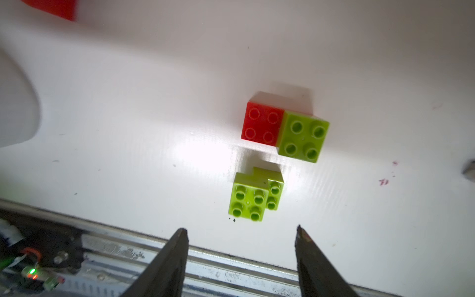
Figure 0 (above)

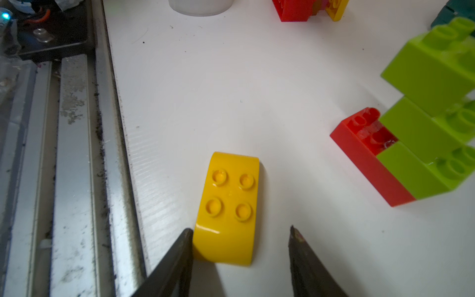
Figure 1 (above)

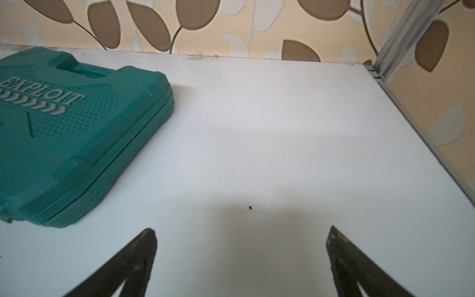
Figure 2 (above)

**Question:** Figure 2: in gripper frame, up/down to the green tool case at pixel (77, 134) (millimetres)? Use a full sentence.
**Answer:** For the arm to point straight at the green tool case at pixel (77, 134), its up/down shift in the gripper's own frame is 26 mm up.

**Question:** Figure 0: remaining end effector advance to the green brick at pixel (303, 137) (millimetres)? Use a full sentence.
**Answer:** The along-axis distance from the fingertips to the green brick at pixel (303, 137) works out to 52 mm.

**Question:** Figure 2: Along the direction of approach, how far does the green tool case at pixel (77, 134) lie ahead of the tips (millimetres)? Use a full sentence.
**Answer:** Along the gripper's pointing direction, the green tool case at pixel (77, 134) lies ahead of the fingertips by 83 mm.

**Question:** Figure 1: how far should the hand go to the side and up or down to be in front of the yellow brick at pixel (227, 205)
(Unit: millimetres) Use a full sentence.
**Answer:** The sideways and vertical offset from the gripper's axis to the yellow brick at pixel (227, 205) is 8 mm to the left and 18 mm up.

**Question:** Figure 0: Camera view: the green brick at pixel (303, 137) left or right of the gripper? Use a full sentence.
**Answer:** Relative to the gripper, the green brick at pixel (303, 137) is on the right.

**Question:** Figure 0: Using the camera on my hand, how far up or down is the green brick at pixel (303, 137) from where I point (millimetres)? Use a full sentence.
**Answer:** To line the gripper up with the green brick at pixel (303, 137) in its own frame, it must move 37 mm up.

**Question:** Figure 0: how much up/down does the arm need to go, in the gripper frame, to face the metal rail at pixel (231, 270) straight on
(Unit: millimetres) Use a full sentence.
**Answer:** In the wrist camera image, the vertical offset of the metal rail at pixel (231, 270) from the gripper's pointing line is 143 mm down.

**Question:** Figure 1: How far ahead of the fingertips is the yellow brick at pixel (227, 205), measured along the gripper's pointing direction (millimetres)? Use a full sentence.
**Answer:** The forward offset of the yellow brick at pixel (227, 205) from the gripper's fingertips along the gripper's axis is 7 mm.

